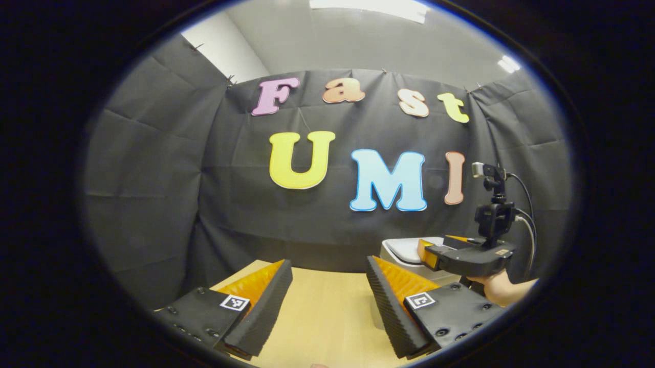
Guess how far the spot at (x=362, y=166) is from the lens. (Unit: centimeters)
76.5 cm
Is the spot at (x=274, y=234) less than 200 cm away from where the picture was taken? Answer yes or no.
yes
The spot at (x=284, y=231) is how far from the camera? (Unit: centimeters)
78.2 cm
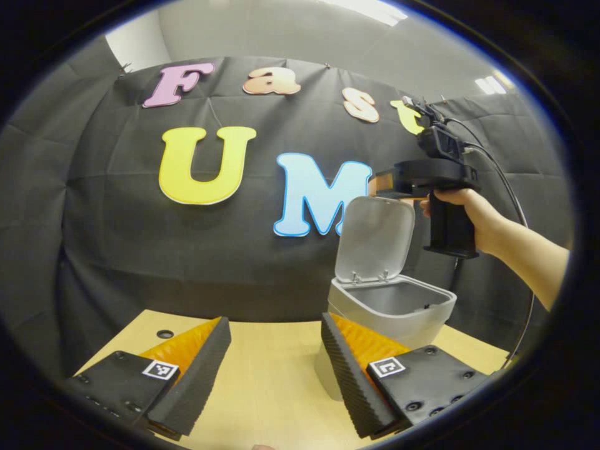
Guess how far the tabletop at (x=262, y=381) is from the lens. (Unit: centimeters)
32.3 cm
Is the spot at (x=187, y=102) less than 140 cm away from where the picture was taken? Answer yes or no.
yes
The spot at (x=163, y=216) is how far from the camera? (Unit: centimeters)
56.4 cm
